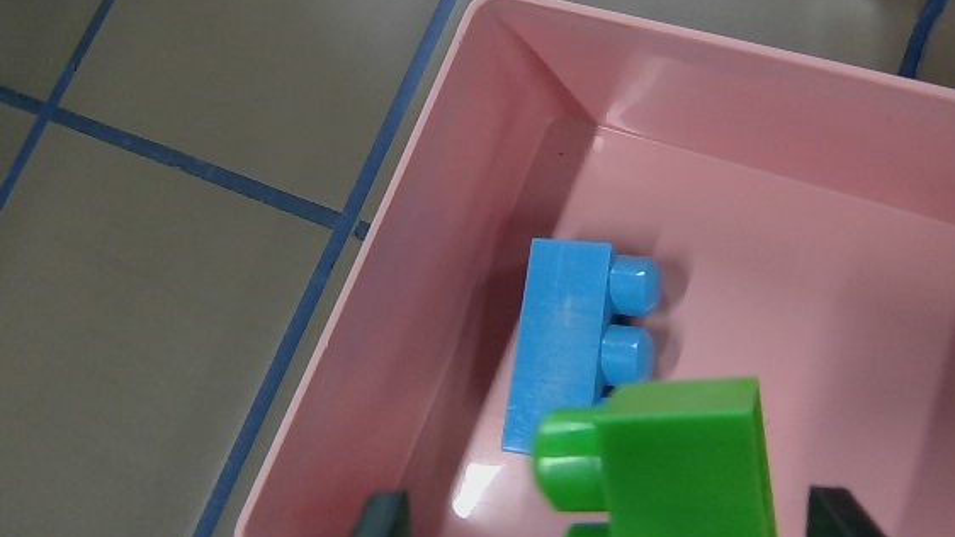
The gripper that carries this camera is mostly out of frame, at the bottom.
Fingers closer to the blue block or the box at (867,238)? The blue block
